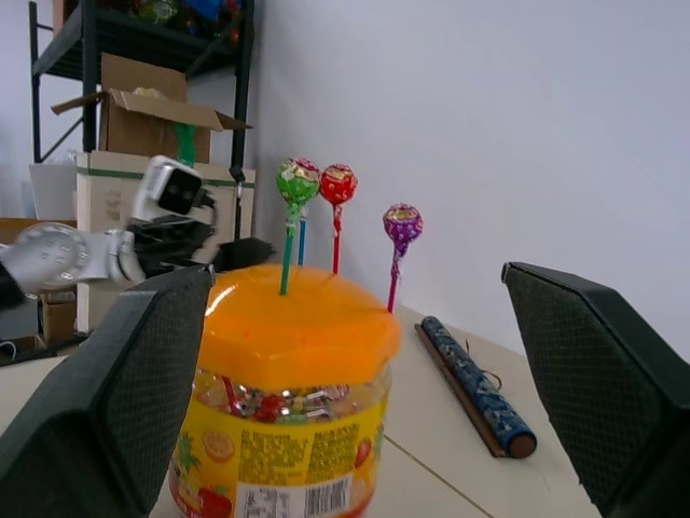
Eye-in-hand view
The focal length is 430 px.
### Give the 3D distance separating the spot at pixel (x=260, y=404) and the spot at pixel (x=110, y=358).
18.0 centimetres.

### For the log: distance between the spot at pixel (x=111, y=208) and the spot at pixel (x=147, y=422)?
105.3 centimetres.

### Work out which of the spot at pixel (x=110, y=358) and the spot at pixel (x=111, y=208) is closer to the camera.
The spot at pixel (x=110, y=358).

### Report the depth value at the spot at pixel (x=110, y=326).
6.9 centimetres.

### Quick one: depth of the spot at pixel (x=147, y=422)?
6.7 centimetres.

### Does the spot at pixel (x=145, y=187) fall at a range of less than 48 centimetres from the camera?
Yes.

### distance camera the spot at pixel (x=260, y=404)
22.9 centimetres.

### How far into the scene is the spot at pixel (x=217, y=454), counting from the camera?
23.9 centimetres.

